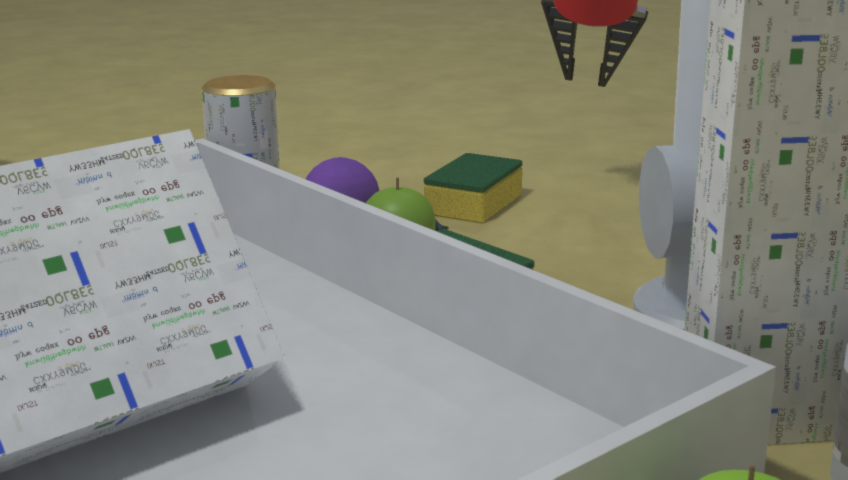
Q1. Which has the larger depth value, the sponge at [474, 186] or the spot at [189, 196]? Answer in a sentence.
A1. The sponge at [474, 186] is the farther one.

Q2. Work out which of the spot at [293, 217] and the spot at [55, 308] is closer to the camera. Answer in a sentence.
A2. The spot at [55, 308] is closer to the camera.

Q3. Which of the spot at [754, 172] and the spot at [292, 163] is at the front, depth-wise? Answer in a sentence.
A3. I'd say the spot at [754, 172].

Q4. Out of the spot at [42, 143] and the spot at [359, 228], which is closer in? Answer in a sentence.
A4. The spot at [359, 228] is closest.

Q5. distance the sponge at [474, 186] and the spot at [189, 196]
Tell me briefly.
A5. About 37.9 centimetres apart.

